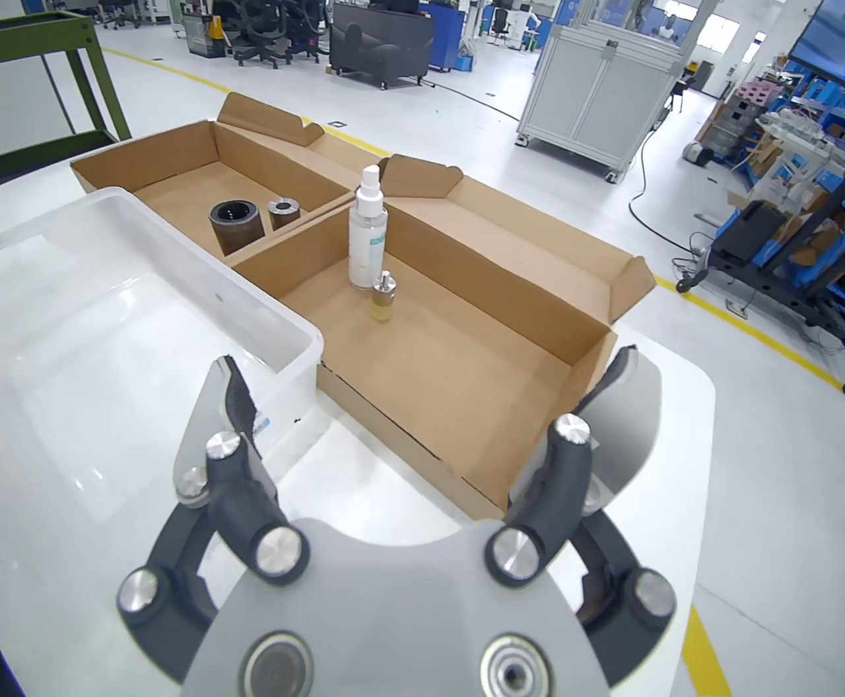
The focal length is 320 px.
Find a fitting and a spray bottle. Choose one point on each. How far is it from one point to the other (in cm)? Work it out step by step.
Fitting: pixel (382, 298), depth ≈ 33.8 cm
Spray bottle: pixel (368, 232), depth ≈ 32.3 cm
Offset in the image plane ≈ 6.7 cm
Depth offset = 33.8 - 32.3 = 1.5 cm
Total distance = sqrt(offset in the image plane^2 + depth offset^2) = sqrt(6.7^2 + 1.5^2) = 6.9 cm
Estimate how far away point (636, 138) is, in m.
2.034
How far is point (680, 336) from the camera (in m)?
1.337
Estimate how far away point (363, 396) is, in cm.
24.3
